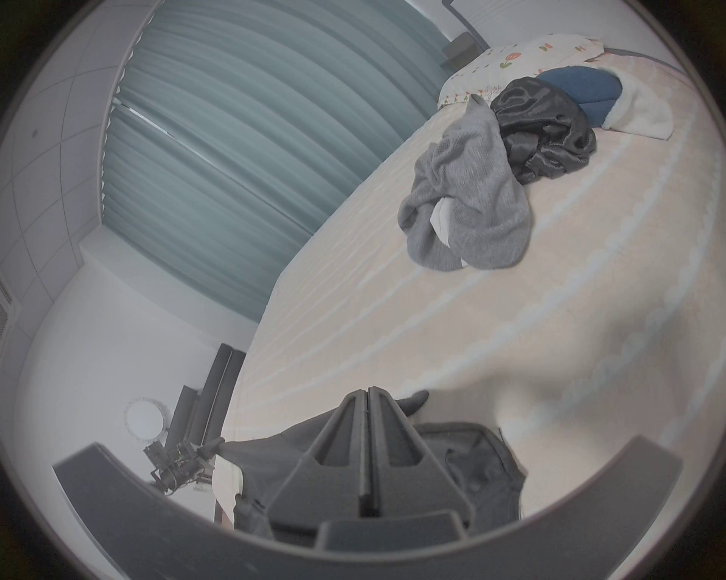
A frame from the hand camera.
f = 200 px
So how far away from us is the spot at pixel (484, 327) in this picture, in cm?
Depth: 17.2cm.
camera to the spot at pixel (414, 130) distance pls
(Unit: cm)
The depth is 102.9cm.
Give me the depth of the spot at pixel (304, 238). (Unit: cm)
Roughly 158.9cm.
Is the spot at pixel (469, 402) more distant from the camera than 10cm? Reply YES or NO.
YES
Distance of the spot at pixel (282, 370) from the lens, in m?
0.498m or so.
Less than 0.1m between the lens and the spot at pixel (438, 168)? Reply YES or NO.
NO
